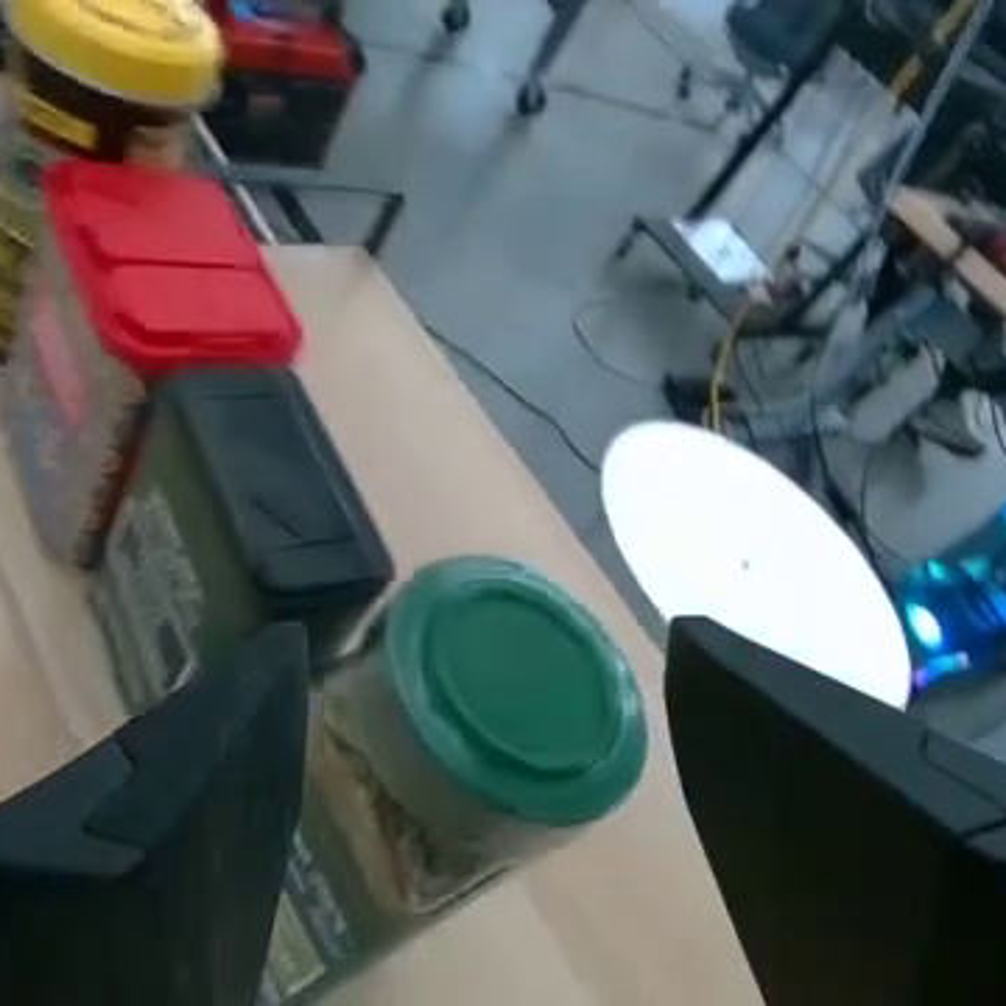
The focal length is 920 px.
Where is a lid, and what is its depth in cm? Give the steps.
Pixel: (509, 672)
Edge pixels: (407, 581), (625, 798)
Size in the image = √((625 − 407)² + (798 − 581)²) = 308 px
True size ≈ 4.4 cm
Distance = focal length × true size ÷ size in the image = 920 × 4.4 ÷ 308 = 13.1 cm
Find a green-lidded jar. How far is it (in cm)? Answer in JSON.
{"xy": [479, 750], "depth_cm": 12.4}
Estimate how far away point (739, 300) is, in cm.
274.8
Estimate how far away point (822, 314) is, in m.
3.011
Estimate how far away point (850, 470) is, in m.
2.707
